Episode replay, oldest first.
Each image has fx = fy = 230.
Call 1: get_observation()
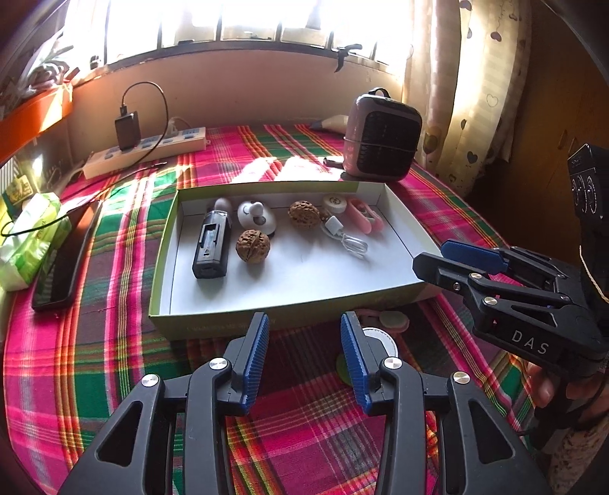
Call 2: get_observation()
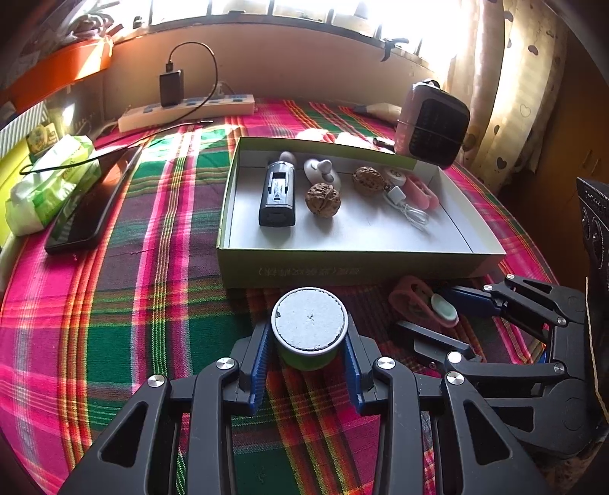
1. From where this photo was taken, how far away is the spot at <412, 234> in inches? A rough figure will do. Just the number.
8
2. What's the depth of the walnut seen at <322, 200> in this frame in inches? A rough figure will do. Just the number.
7
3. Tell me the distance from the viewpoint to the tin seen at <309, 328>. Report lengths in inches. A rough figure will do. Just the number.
4
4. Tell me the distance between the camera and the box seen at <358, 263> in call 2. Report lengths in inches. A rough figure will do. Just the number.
5
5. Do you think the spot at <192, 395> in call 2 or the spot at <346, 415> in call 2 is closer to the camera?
spot at <192, 395> in call 2
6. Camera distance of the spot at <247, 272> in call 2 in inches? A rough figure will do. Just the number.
5
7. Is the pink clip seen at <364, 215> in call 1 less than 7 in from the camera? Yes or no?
no
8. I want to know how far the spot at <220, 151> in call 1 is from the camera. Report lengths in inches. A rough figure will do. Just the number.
14
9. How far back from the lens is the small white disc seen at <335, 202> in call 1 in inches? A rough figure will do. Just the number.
10
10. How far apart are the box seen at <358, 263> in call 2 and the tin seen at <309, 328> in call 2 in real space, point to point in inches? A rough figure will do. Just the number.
2
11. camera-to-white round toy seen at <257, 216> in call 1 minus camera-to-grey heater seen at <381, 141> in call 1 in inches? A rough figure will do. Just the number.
-3
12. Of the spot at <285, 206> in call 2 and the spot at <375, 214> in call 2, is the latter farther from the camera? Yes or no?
yes
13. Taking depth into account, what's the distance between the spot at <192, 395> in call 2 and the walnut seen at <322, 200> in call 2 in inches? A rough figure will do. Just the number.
6
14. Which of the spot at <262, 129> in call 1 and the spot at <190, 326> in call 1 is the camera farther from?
spot at <262, 129> in call 1
